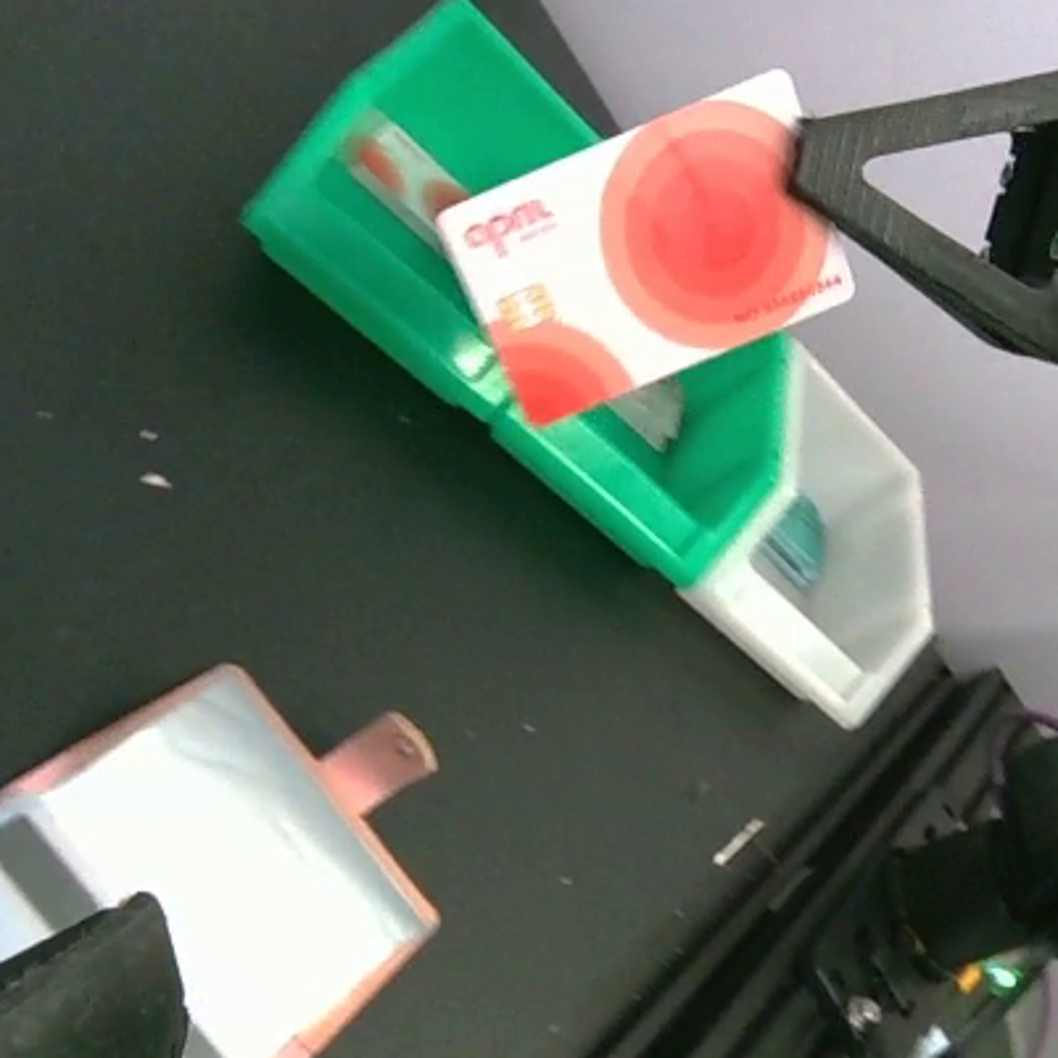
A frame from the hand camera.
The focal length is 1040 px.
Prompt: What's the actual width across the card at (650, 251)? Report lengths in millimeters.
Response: 53

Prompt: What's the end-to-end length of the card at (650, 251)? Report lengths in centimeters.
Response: 7.5

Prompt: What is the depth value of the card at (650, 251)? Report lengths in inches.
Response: 9.3

